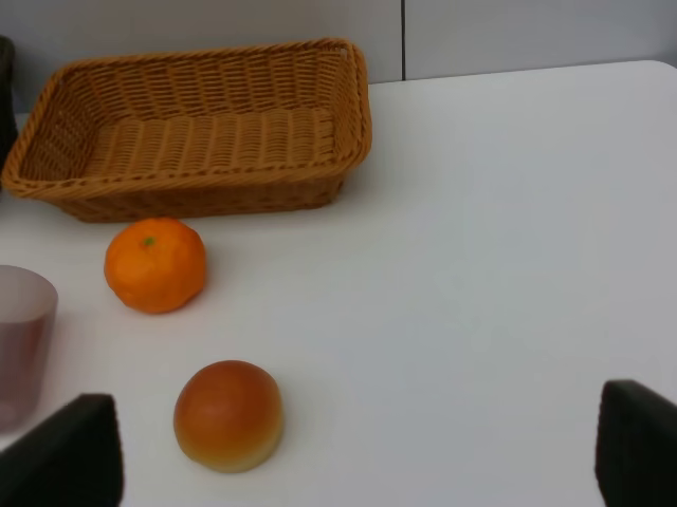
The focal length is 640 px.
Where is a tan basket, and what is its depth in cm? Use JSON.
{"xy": [257, 129], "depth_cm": 58.4}
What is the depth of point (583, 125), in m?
0.566
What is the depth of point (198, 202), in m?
0.501
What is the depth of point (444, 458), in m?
0.373
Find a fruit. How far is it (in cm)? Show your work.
Position in the image: (156, 259)
Edges: (105, 265), (205, 265)
Size in pixels = 205 − 105 = 100 px
Real size ≈ 6.8 cm
Distance from the camera = focal length × real size / size in pixels = 640 × 6.8 / 100 = 43.5 cm
